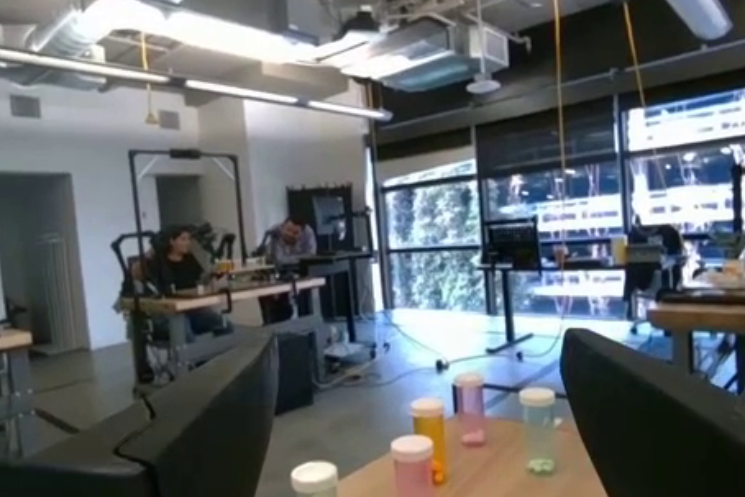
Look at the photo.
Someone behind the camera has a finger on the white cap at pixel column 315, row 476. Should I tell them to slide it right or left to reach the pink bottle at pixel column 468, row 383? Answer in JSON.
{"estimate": "right"}
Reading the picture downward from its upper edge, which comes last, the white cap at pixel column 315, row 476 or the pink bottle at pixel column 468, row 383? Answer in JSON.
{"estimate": "the white cap"}
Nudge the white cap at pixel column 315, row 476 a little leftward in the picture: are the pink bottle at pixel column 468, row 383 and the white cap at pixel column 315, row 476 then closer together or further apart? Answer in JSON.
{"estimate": "further apart"}
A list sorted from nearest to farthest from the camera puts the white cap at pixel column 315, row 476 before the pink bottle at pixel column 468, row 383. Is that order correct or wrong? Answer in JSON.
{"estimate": "correct"}
